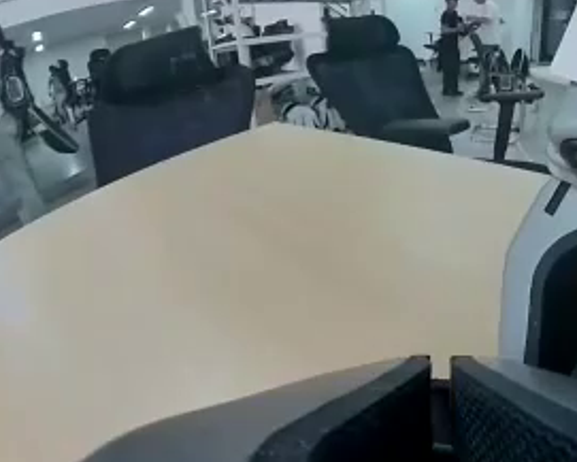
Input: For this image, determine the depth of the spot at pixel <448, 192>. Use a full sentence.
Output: Looking through the camera, the spot at pixel <448, 192> is about 14.6 in away.
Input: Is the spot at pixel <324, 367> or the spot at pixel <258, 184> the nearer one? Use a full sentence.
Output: The nearer to the camera, of the spot at pixel <324, 367> and the spot at pixel <258, 184>, is the spot at pixel <324, 367>.
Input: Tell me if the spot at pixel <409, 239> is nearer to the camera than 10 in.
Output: No.
